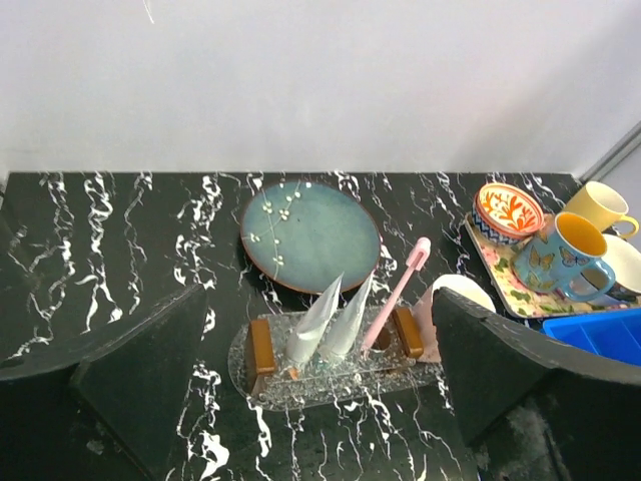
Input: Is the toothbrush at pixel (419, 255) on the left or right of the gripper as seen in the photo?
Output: right
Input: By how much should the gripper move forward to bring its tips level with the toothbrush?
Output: approximately 15.0 cm
